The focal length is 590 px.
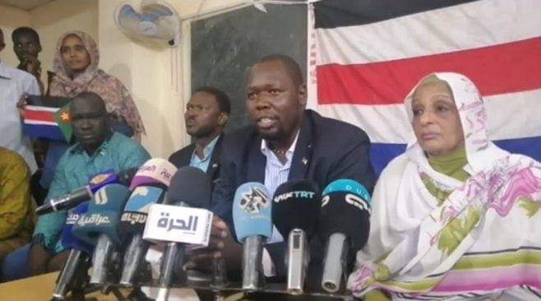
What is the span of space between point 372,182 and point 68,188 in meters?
1.57

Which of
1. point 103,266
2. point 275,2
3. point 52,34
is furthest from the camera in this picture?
point 52,34

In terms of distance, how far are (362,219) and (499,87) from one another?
1.12 m

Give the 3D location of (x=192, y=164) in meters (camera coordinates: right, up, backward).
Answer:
(-0.35, -0.06, -2.63)

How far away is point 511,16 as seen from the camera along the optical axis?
202cm

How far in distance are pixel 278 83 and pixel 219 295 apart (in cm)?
60

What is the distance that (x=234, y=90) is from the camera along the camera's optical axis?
317 cm

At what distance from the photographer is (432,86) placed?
1.58 m

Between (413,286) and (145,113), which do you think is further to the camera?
(145,113)

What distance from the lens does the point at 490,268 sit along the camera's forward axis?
147 centimetres

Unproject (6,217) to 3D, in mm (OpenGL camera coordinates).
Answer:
(-1169, -297, -2631)

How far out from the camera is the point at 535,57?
1.96 metres

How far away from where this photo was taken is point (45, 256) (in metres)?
2.44

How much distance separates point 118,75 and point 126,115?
56cm

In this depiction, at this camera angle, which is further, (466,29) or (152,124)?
(152,124)

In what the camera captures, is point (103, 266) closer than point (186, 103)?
Yes

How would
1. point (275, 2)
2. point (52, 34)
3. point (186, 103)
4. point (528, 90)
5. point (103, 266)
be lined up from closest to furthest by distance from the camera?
1. point (103, 266)
2. point (528, 90)
3. point (275, 2)
4. point (186, 103)
5. point (52, 34)

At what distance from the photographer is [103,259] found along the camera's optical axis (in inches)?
52.1

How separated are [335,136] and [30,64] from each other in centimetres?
246

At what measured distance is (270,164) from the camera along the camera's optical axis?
1691 millimetres

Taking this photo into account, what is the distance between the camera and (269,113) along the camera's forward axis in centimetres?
163

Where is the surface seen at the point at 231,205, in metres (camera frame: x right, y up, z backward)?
(-0.11, -0.15, -1.62)

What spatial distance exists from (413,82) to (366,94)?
0.24 m
